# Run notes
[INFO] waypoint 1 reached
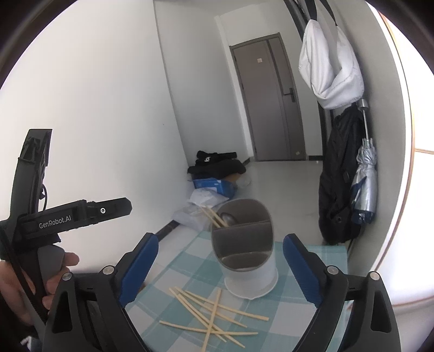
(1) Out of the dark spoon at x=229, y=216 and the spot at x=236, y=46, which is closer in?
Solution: Should be the dark spoon at x=229, y=216.
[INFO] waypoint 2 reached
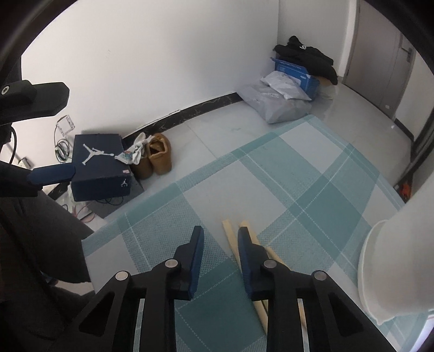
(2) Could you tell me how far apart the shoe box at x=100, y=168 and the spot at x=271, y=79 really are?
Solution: The distance is about 111.7 cm.
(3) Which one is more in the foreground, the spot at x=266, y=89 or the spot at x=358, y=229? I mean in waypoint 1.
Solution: The nearer one is the spot at x=358, y=229.
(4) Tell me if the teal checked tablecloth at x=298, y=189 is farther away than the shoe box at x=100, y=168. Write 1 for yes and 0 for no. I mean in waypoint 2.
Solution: 0
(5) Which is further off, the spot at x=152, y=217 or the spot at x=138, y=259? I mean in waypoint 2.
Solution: That would be the spot at x=152, y=217.
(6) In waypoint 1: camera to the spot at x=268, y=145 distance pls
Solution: Close to 255.6 cm.
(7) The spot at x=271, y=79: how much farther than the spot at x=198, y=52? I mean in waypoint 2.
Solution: It's 26.2 cm deeper.
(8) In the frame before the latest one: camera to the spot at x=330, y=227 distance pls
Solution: Around 44.8 cm.
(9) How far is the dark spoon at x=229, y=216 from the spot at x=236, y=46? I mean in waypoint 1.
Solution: ~286.9 cm
